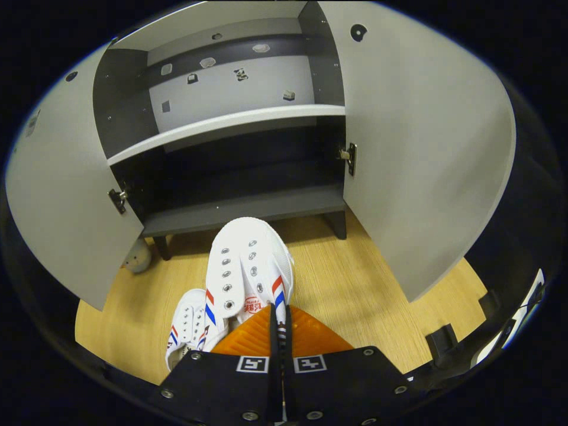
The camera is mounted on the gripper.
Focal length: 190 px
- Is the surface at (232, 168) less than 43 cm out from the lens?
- No.
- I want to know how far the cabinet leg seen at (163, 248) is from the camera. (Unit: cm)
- 43.8 cm.
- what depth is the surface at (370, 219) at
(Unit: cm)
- 28.6 cm.
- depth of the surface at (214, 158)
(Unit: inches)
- 23.0 in.
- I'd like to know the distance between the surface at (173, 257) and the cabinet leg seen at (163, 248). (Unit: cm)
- 4.9 cm.
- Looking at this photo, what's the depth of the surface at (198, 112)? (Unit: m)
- 0.443 m.
